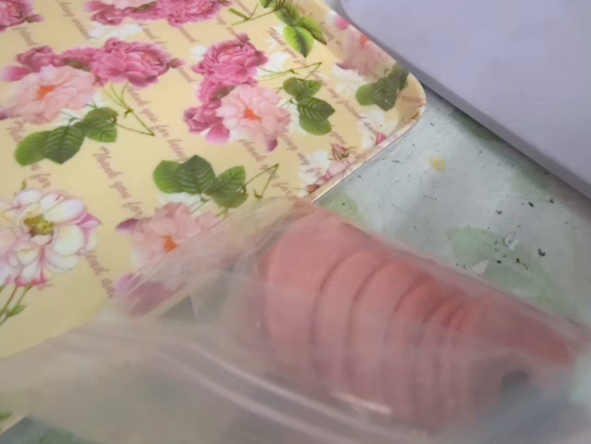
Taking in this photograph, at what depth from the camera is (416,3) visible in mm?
263

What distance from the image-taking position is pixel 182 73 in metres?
0.22

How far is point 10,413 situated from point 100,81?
0.12 metres

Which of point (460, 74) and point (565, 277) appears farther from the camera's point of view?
point (460, 74)

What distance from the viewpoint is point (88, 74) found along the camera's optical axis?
221mm

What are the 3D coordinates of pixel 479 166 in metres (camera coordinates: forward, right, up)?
(0.204, 0.089, 0.025)

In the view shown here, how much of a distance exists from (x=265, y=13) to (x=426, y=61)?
0.10m

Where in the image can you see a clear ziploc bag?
(186,387)

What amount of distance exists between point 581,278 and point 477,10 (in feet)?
0.58

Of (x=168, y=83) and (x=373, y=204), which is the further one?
(x=168, y=83)

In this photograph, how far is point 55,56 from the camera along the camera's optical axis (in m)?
0.23

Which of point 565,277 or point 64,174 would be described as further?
point 64,174

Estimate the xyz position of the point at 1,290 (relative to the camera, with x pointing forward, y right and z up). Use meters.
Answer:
(0.175, -0.091, -0.018)

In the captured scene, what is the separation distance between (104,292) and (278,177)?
0.07m

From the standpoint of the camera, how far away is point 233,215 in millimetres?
187

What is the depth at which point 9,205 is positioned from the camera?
190 mm

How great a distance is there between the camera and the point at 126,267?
7.01 inches

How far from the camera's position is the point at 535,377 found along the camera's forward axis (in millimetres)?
88
